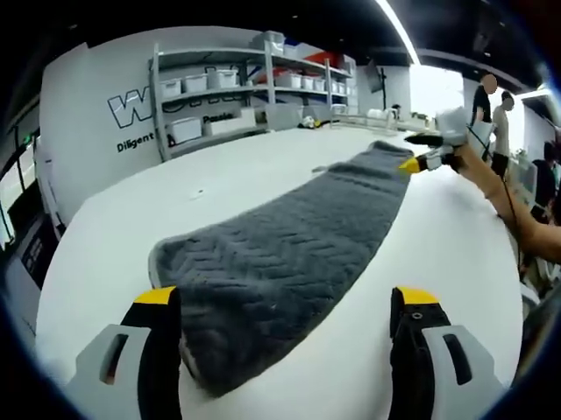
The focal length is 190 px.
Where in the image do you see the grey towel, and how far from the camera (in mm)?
(289, 236), 216 mm

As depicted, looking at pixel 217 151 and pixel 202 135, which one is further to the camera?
pixel 202 135

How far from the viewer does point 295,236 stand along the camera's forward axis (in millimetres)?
216

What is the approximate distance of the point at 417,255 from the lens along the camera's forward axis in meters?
0.171

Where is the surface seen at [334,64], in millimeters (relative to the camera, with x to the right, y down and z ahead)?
(1302, -3794, 3626)

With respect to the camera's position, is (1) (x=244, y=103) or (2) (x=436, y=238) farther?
(1) (x=244, y=103)

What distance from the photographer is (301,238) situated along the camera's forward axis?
0.697 feet

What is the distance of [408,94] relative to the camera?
385.9 cm

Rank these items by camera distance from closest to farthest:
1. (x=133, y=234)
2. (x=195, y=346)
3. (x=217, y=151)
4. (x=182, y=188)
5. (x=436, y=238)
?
(x=195, y=346) → (x=436, y=238) → (x=133, y=234) → (x=182, y=188) → (x=217, y=151)

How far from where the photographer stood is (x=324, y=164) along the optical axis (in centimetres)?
46.2

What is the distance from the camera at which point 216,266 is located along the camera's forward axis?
177 mm

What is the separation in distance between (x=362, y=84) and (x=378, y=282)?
6143 millimetres

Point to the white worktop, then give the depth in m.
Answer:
(131,236), 0.241 m

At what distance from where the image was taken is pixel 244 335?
0.368 ft

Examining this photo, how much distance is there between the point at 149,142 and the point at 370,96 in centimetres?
567.0

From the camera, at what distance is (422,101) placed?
362.7 cm

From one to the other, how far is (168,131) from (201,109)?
65.5cm

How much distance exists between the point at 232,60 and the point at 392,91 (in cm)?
491.2

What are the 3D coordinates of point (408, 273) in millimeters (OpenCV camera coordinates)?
(129, 66, 153)
